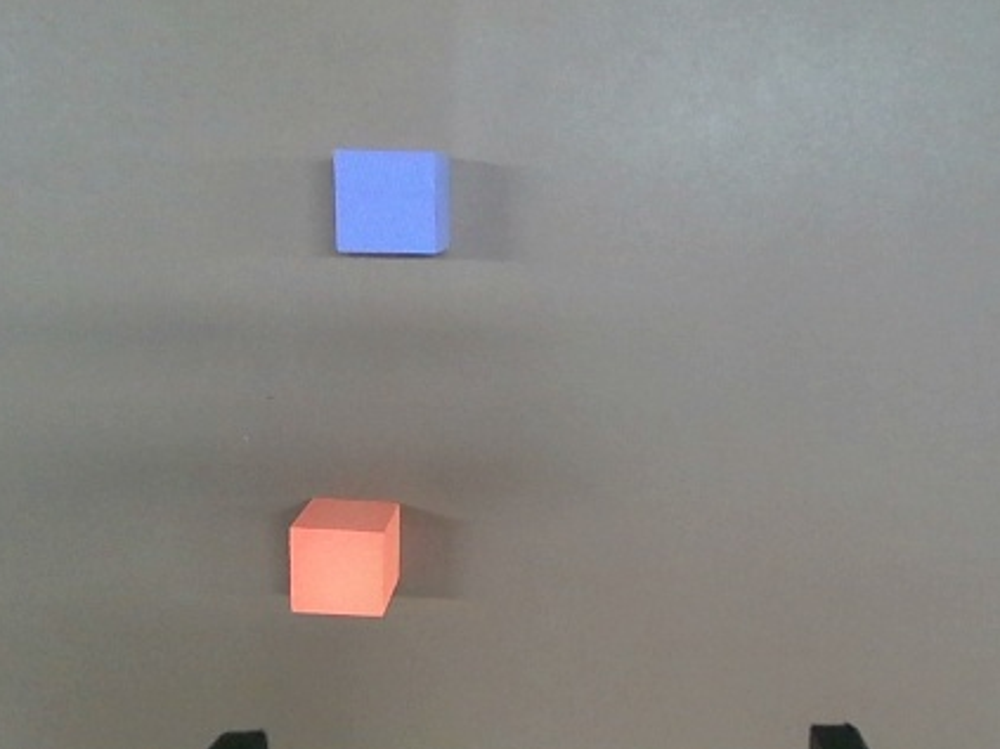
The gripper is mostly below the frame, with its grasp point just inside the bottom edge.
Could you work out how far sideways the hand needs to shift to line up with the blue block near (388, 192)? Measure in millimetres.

left 113 mm

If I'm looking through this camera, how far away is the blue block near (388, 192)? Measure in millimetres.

about 546 mm

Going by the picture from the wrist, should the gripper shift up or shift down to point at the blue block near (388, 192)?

up

